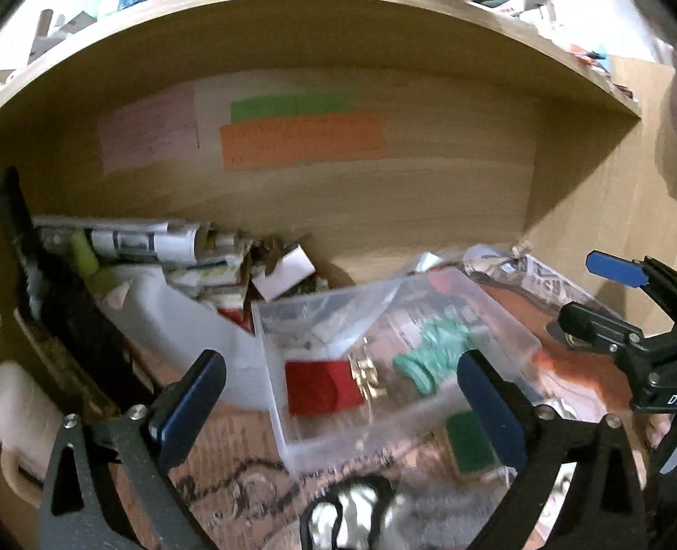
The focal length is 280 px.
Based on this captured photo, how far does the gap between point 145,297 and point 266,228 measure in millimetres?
196

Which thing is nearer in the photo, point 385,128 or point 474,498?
point 474,498

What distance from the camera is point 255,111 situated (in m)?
0.291

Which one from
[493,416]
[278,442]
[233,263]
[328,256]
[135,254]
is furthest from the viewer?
[328,256]

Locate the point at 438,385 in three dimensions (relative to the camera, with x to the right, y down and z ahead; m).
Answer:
(0.103, 0.115, 0.262)

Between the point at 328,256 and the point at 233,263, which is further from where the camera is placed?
the point at 328,256

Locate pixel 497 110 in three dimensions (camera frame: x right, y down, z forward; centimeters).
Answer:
(25.6, -26.5, 34.3)

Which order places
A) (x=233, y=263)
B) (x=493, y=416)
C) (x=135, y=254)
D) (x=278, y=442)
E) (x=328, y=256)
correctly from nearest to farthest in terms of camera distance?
1. (x=493, y=416)
2. (x=278, y=442)
3. (x=135, y=254)
4. (x=233, y=263)
5. (x=328, y=256)

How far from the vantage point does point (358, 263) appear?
1.453ft

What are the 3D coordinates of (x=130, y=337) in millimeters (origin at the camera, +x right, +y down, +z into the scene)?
(-185, 55, 196)

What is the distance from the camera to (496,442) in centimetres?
6.7

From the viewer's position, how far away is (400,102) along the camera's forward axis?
1.046ft

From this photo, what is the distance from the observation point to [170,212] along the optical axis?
32.7 centimetres

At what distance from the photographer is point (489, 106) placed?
338mm

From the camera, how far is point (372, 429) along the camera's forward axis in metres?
0.176

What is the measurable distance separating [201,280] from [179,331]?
0.189ft

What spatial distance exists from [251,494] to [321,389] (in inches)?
5.16

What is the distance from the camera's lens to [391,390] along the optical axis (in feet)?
0.898

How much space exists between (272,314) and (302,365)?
65 millimetres

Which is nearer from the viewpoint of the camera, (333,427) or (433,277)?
(333,427)

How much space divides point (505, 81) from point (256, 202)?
391mm

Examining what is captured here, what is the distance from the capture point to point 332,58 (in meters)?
0.243

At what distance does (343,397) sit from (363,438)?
87mm
